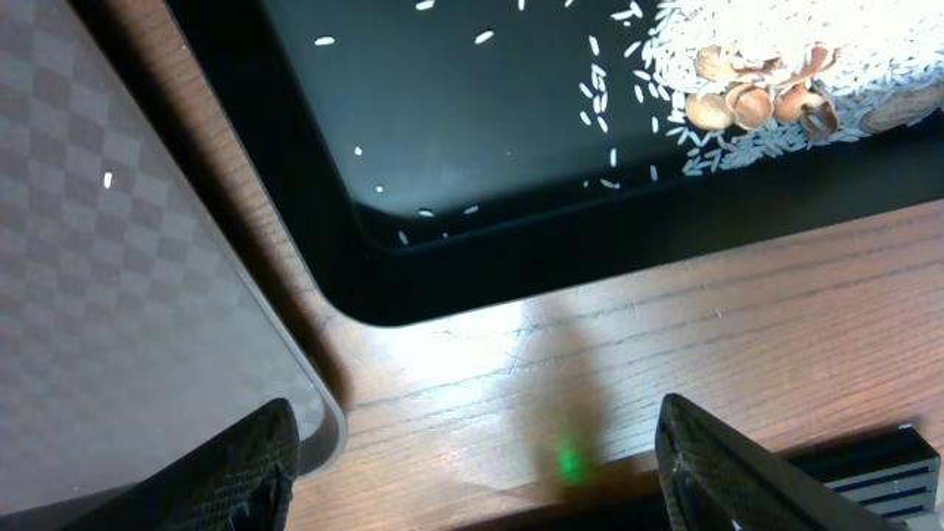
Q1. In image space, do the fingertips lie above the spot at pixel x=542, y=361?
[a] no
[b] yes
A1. [a] no

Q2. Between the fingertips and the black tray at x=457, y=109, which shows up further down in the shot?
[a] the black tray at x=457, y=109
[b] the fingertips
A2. [b] the fingertips

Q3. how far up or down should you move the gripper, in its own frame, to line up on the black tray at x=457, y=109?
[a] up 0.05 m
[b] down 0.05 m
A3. [a] up 0.05 m

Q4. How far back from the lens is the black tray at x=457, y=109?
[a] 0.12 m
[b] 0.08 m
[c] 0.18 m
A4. [c] 0.18 m

